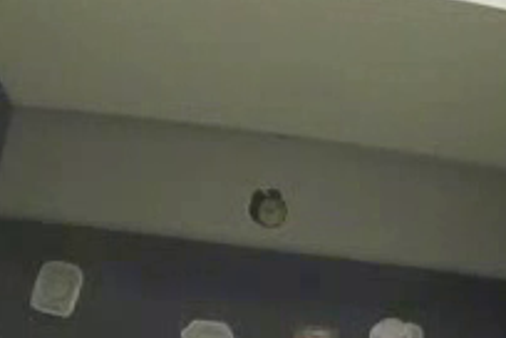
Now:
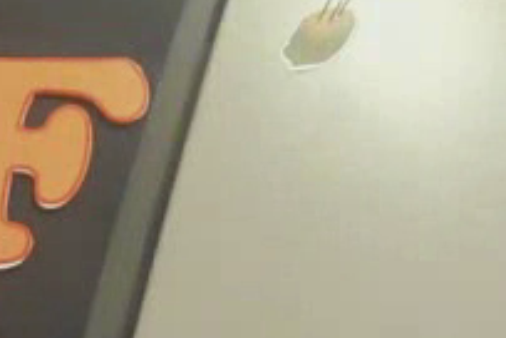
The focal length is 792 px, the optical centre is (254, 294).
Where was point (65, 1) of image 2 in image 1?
out of view
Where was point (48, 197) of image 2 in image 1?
out of view
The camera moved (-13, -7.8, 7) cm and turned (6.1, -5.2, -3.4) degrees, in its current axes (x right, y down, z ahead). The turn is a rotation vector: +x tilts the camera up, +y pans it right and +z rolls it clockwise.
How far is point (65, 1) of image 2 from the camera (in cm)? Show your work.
Same point in image 1: out of view, so can't triangulate
Estimated depth ≈ 91.7 cm
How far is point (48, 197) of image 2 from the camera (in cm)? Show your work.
Same point in image 1: out of view, so can't triangulate
Estimated depth ≈ 81.9 cm
